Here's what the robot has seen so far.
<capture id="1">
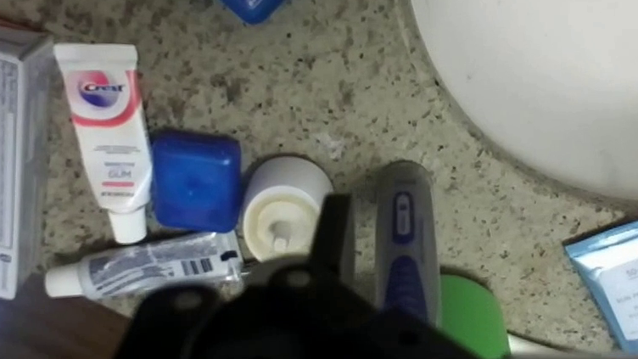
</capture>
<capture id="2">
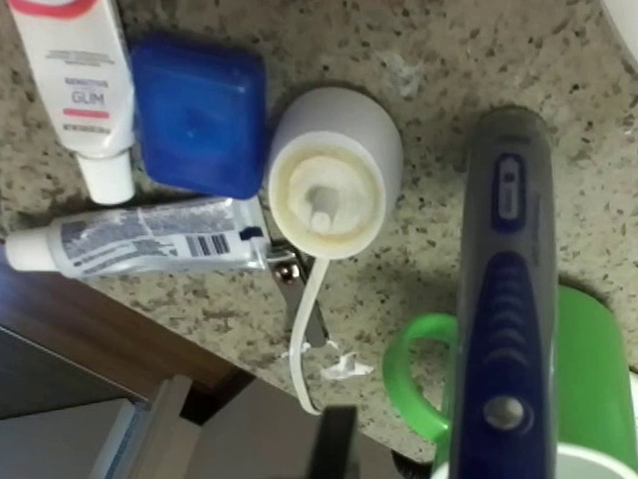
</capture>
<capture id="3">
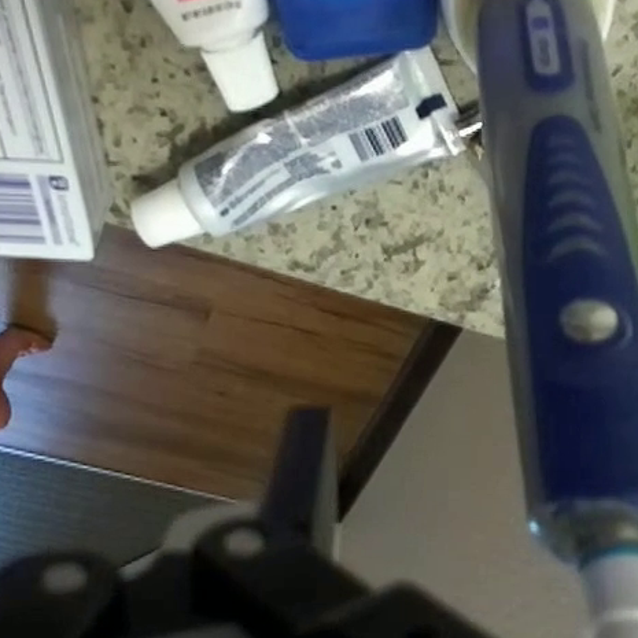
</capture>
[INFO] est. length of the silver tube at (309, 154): 4 inches
